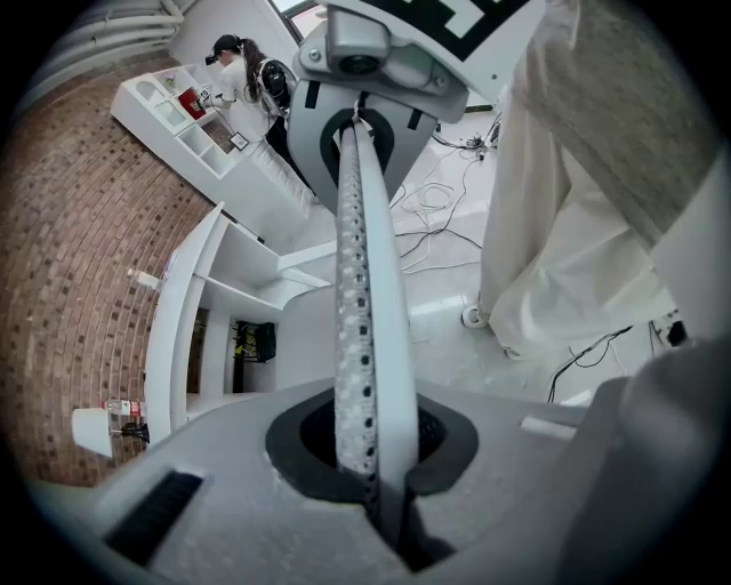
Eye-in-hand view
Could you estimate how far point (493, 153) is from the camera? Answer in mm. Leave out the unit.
1085
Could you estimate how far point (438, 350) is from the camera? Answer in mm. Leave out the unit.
761
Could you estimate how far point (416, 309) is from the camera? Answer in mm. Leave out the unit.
874
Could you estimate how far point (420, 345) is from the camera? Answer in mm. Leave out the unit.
791
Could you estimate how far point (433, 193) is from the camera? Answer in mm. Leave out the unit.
1124
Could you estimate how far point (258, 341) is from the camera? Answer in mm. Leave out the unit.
1134
